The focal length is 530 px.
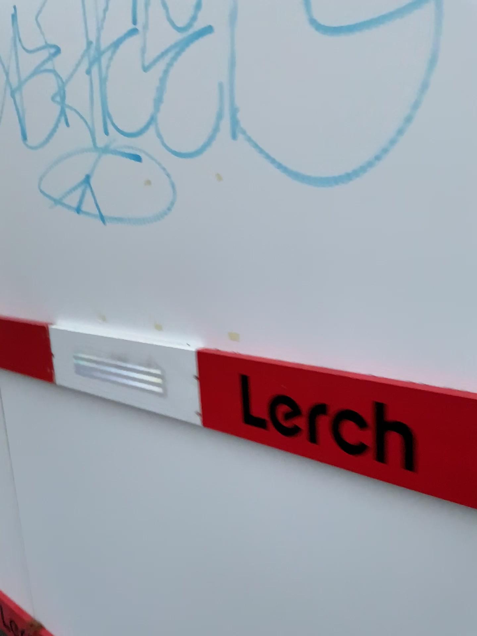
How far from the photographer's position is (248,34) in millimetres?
768

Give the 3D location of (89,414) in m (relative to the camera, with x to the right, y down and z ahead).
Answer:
(-0.35, 0.24, 1.25)

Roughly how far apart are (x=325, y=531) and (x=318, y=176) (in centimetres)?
55

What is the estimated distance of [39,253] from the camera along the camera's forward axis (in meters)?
1.27

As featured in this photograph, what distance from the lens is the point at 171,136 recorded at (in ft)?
2.98

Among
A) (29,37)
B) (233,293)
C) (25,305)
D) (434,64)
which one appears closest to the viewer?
(434,64)

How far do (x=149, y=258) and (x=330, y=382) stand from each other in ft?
1.43

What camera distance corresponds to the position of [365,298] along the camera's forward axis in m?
0.72

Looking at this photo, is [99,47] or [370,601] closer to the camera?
[370,601]

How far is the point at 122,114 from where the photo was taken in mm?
982

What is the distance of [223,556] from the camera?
1.03 metres

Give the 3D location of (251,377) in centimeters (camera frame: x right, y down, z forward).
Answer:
(2, 11, 87)

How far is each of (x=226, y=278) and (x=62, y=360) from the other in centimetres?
56

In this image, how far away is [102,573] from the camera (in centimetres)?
134

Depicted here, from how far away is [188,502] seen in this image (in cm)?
106

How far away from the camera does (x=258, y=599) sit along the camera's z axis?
98cm

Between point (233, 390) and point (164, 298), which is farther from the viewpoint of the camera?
point (164, 298)

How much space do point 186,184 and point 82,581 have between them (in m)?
1.12

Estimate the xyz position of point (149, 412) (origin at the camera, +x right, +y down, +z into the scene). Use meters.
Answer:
(-0.18, 0.21, 1.09)

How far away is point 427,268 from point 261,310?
11.1 inches

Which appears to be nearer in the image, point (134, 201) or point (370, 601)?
point (370, 601)

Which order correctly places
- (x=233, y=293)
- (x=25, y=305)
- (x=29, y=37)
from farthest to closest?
(x=25, y=305), (x=29, y=37), (x=233, y=293)

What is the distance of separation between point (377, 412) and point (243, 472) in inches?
12.7
